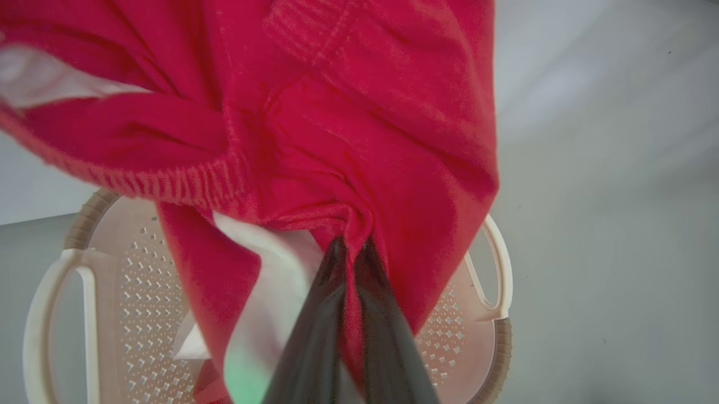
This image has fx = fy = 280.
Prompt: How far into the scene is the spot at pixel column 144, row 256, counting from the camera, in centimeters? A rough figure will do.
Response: I'd estimate 21 cm.

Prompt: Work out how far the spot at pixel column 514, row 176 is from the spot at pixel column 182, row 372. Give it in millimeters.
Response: It's about 549 mm.

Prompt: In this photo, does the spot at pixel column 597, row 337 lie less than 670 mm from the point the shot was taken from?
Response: Yep.

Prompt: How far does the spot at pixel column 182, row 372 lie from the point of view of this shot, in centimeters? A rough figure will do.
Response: The spot at pixel column 182, row 372 sits about 24 cm away.

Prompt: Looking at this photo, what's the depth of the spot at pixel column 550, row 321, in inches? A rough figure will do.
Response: 15 in, roughly.

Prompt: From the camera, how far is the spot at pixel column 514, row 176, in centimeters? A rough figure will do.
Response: Somewhere near 49 cm.

